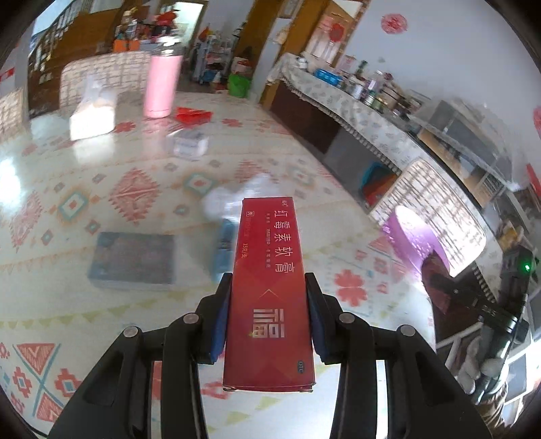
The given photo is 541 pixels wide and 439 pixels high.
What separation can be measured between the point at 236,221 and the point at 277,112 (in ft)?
5.342

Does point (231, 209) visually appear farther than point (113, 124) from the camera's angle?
No

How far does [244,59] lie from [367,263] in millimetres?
3800

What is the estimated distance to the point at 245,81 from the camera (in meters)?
2.504

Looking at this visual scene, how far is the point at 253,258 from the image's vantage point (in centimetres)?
11.6

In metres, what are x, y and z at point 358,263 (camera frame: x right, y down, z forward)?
(0.130, 0.056, 0.278)

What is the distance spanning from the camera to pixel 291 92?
1.372 metres

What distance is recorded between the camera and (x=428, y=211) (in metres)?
0.558

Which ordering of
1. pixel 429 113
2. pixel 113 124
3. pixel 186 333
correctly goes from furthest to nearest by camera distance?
pixel 429 113, pixel 113 124, pixel 186 333

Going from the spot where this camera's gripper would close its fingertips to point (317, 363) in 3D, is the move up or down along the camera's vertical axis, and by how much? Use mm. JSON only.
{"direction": "down", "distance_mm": 102}

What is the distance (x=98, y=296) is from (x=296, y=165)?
383 mm

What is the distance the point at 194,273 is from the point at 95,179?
20.6 cm

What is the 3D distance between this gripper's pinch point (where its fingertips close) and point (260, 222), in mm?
37

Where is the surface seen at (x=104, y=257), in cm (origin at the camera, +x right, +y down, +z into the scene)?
(-16.9, 3.3, 16.1)

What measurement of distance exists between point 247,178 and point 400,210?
0.381 metres

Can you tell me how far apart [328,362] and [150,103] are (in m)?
0.486

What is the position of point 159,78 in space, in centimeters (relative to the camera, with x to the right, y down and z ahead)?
(-21.7, -28.8, 29.2)

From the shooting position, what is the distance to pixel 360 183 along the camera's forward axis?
139.4 centimetres

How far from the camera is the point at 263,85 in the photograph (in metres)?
2.384

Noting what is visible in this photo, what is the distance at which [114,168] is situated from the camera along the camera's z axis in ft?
0.781

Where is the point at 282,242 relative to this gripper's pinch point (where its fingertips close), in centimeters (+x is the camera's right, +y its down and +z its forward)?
(0.8, -2.4, -0.6)

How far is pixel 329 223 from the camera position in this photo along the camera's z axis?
0.314m

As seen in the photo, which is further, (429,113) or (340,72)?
(340,72)

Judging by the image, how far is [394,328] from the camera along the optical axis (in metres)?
0.221

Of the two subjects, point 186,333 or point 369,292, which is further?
point 369,292

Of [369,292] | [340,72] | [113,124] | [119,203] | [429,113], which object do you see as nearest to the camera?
[119,203]

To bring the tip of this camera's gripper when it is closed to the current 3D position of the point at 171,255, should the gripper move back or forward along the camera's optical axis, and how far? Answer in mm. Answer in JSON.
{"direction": "forward", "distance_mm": 64}
